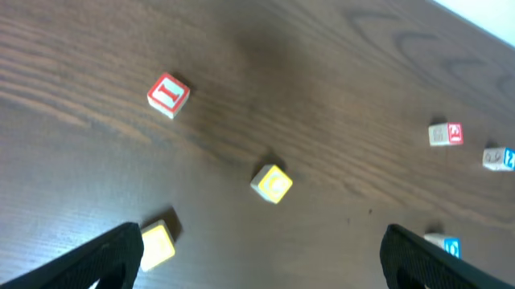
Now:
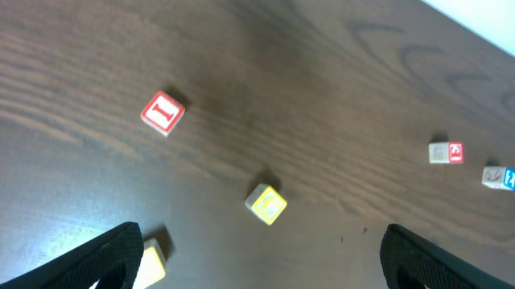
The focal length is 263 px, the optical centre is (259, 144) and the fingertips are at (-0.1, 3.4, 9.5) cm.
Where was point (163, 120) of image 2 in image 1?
[169, 100]
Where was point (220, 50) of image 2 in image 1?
[221, 37]
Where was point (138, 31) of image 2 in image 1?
[143, 19]
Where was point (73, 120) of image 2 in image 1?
[81, 105]
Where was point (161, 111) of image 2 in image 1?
[167, 92]
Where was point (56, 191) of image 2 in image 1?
[65, 175]
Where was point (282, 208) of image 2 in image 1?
[287, 187]
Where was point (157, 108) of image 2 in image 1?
[163, 89]
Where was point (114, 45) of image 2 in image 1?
[119, 32]
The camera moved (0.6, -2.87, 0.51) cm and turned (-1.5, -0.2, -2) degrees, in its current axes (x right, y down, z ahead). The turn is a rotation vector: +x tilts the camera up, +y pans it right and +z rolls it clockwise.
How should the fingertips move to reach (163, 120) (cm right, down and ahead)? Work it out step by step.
Match in image 1: (169, 100)
Lens distortion: small
Without the rotation = (169, 100) rotated by (1.5, 0.2, 2) degrees = (171, 90)
Parallax in y = 90 - 120 = -30 px
Pixels from centre = 90 - 144 = -54 px
Depth = (focal length * move down - pixels from centre * move ahead) / parallax = (263 * (-2.87) - (-54) * 0.51) / (-30) = (-754.81 - (-27.54)) / (-30) = -727.27 / (-30) = 24.2 cm
Right of the camera ≈ -9.0 cm
Down from the camera ≈ -2.3 cm
Offset = (right, down, depth) - fingertips = (-9.0, -2.3, 24.2) - (-0.1, 3.4, 9.5) = (-8.9, -5.7, 14.7) cm
Is that point where the fingertips would close? no
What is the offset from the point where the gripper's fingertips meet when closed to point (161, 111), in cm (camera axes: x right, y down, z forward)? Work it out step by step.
Match in image 1: (167, 92)
Lens distortion: small
Without the rotation = (167, 92) rotated by (1.5, 0.2, 2) degrees = (170, 82)
Parallax in y = 82 - 111 = -29 px
Pixels from centre = 82 - 144 = -62 px
Depth = (focal length * move down - pixels from centre * move ahead) / parallax = (263 * (-2.87) - (-62) * 0.51) / (-29) = (-754.81 - (-31.62)) / (-29) = -723.19 / (-29) = 24.9 cm
Right of the camera = (x - centre x) * depth / focal length = (161 - 259) * 24.9 / 263 = -9.3 cm
Down from the camera = (y - centre y) * depth / focal length = (111 - 144) * 24.9 / 263 = -3.1 cm
Offset = (right, down, depth) - fingertips = (-9.3, -3.1, 24.9) - (-0.1, 3.4, 9.5) = (-9.2, -6.5, 15.4) cm
Is that point where the fingertips would close? no
